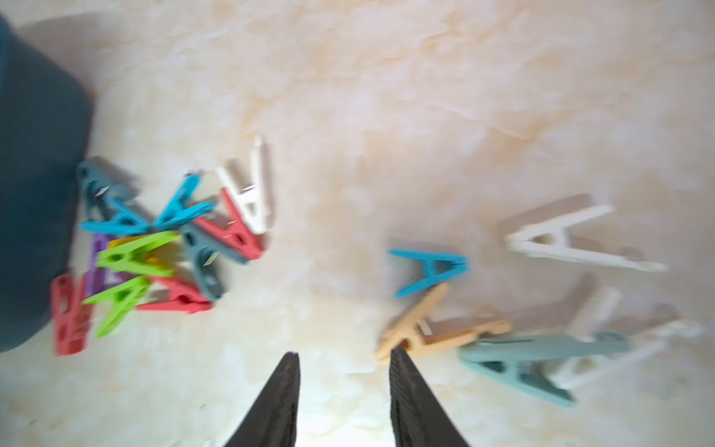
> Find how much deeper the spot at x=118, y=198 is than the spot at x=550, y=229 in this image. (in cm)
around 3.9 cm
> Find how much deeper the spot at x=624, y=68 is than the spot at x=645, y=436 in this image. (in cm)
around 3.8 cm
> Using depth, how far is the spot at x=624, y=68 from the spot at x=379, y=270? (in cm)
around 21.6 cm
